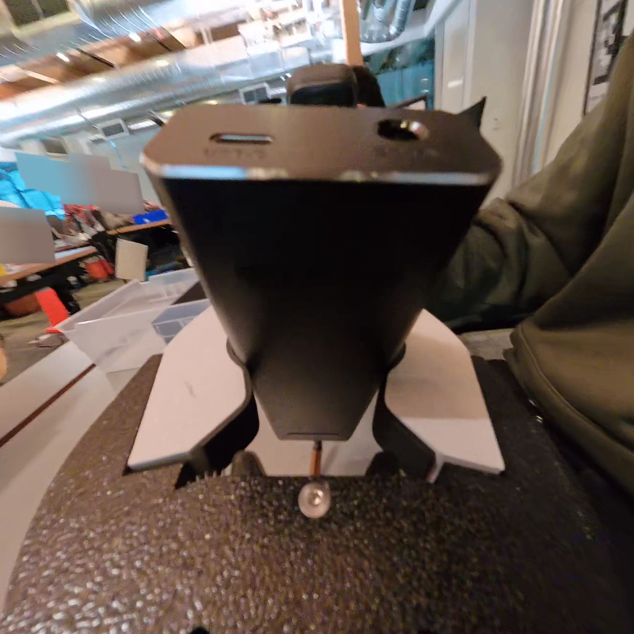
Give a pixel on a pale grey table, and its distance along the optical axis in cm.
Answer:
[41, 405], 41.0 cm

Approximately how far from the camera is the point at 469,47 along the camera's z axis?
295.0 centimetres

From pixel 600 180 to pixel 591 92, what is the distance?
90.7 centimetres

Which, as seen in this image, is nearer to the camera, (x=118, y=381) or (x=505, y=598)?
(x=505, y=598)

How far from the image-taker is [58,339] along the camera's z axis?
2.58 metres

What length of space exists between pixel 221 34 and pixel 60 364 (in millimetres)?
6026

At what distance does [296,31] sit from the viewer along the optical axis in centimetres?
422.4

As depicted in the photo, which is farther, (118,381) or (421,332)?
(118,381)

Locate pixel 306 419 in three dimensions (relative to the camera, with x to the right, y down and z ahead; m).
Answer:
(-0.005, 0.044, 0.113)

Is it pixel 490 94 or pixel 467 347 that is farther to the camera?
pixel 490 94

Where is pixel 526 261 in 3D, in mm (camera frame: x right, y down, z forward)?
(244, -65, 309)

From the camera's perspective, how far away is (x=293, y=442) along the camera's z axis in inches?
10.51

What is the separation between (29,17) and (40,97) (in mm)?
2986

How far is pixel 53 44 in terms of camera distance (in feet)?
8.94

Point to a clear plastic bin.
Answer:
(117, 329)

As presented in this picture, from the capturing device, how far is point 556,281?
302mm

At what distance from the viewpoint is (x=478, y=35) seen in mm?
2865

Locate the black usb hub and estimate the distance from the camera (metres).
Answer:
[319,261], 0.050 metres

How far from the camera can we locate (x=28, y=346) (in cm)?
256.2

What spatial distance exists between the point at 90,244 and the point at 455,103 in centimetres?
535.7
